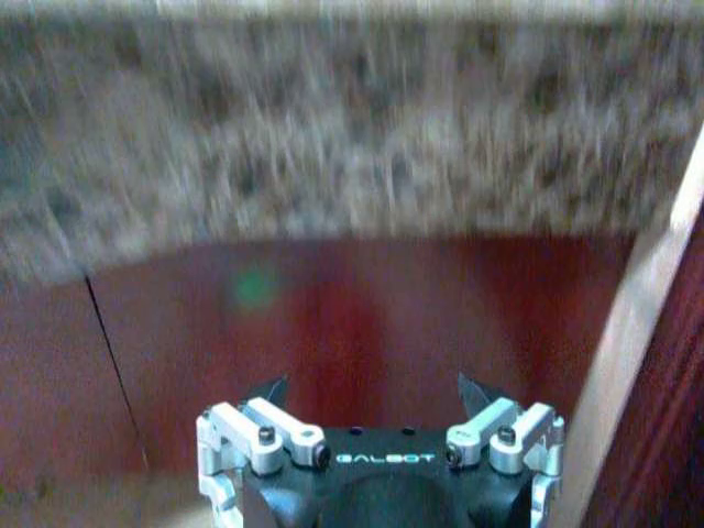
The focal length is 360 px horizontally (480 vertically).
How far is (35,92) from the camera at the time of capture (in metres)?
0.297

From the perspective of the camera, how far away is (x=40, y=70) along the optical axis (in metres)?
0.296

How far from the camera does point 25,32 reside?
0.288m

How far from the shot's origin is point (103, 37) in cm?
30.8
